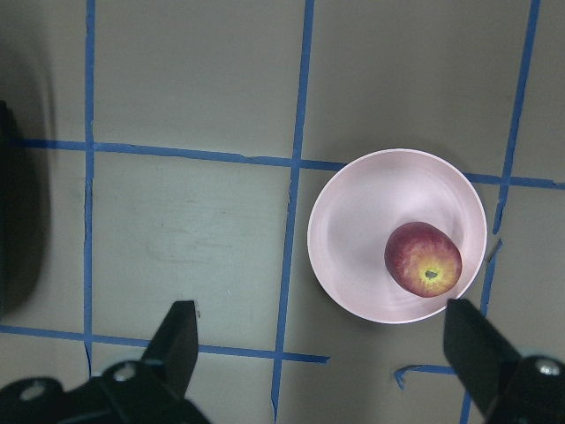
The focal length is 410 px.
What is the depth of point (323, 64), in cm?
45.3
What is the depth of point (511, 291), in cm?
48.9
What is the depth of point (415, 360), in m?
0.51
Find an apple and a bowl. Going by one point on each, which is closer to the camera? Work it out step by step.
Apple: pixel (422, 258), depth ≈ 41.2 cm
Bowl: pixel (393, 187), depth ≈ 46.9 cm
Depths: 41.2 < 46.9
Closer to the camera: apple
